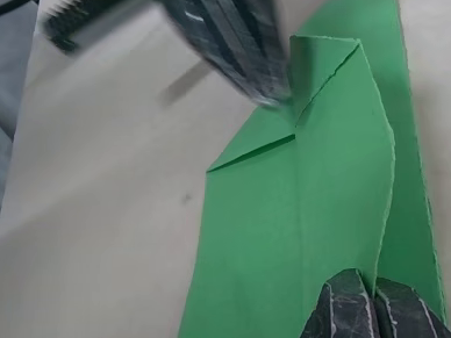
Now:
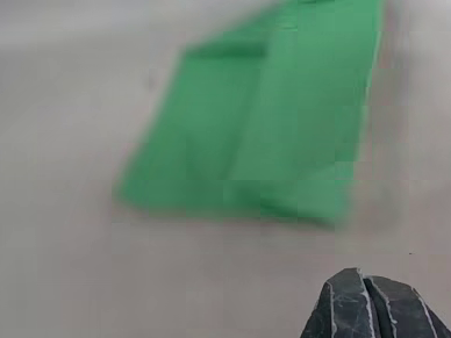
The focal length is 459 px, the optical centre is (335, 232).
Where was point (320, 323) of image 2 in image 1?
on the gripper
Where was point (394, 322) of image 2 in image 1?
on the gripper
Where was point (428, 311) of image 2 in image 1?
on the gripper
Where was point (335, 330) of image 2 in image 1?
on the gripper
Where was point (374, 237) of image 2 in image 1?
out of view
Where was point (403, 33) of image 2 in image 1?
out of view
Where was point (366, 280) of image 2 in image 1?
on the gripper
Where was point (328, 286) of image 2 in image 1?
on the gripper
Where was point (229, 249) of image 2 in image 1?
out of view
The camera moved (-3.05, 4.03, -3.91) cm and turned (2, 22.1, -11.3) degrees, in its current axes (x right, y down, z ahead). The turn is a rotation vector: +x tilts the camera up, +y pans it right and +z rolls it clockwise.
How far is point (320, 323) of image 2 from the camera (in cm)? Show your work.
Same point in image 1: it moves with the camera, so can't triangulate
Estimated depth ≈ 7.4 cm
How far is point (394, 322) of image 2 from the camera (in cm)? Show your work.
Same point in image 1: it moves with the camera, so can't triangulate
Estimated depth ≈ 7.2 cm
